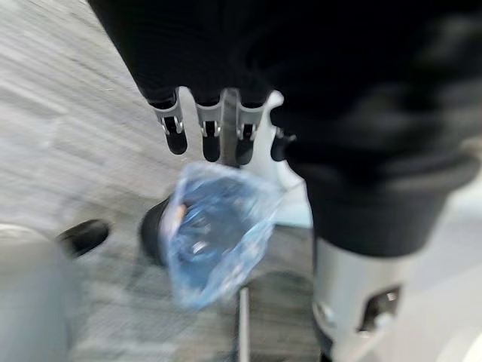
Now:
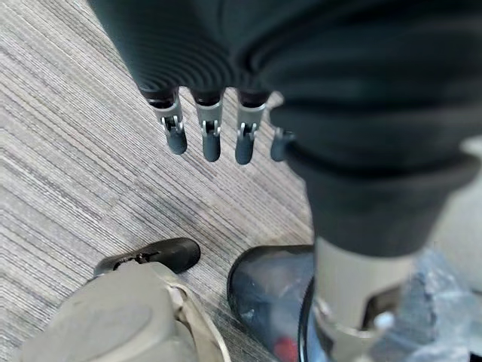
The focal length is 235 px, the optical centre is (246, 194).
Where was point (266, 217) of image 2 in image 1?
[146, 188]
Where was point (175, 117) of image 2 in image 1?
on the gripper
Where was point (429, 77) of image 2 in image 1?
on the gripper
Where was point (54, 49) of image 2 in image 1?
out of view
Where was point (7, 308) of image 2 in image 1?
out of view
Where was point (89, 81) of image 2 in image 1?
out of view
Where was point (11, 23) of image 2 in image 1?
out of view
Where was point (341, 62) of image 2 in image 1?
on the gripper
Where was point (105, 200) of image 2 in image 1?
out of view
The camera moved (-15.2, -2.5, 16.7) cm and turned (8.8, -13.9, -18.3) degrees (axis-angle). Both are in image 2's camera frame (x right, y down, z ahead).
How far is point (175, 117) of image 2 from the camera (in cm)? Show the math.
Same point in image 1: it moves with the camera, so can't triangulate
Depth by eye ≈ 15.0 cm
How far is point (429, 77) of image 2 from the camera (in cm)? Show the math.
Same point in image 1: it moves with the camera, so can't triangulate
Depth by eye ≈ 4.0 cm
